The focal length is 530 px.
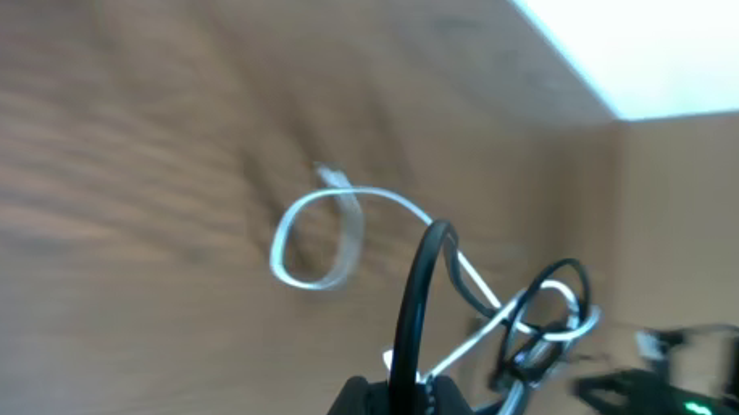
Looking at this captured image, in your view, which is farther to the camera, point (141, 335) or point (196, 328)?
point (196, 328)

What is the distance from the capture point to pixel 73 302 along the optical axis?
0.257 metres

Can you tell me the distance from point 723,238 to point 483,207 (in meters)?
0.622

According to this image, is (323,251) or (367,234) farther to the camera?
(367,234)

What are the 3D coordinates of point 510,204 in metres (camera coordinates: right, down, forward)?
(0.166, -0.004, 0.604)

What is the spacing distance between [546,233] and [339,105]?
40.4cm

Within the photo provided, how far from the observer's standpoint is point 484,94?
55.4 cm

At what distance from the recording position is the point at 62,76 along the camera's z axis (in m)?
0.254

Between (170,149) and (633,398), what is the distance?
1.787 ft

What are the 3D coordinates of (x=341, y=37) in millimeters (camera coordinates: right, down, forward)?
(-20, -125, 393)

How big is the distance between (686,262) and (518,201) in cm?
52.7

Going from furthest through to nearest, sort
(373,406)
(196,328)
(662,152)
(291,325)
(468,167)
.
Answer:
(662,152), (468,167), (291,325), (196,328), (373,406)

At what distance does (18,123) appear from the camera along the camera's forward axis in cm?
24.1

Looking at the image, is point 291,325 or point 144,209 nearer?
point 144,209

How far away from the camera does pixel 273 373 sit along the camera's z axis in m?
0.347

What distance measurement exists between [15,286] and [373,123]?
0.262 m

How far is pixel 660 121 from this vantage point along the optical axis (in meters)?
1.002

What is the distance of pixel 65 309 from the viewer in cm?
25.5

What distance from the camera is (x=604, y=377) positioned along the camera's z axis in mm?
608

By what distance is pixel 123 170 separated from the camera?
0.275 m

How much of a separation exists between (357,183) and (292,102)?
82 millimetres

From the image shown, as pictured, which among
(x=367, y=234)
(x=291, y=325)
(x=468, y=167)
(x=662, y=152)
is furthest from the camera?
(x=662, y=152)

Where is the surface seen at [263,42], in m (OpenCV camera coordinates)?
(-0.066, -0.104, 0.340)
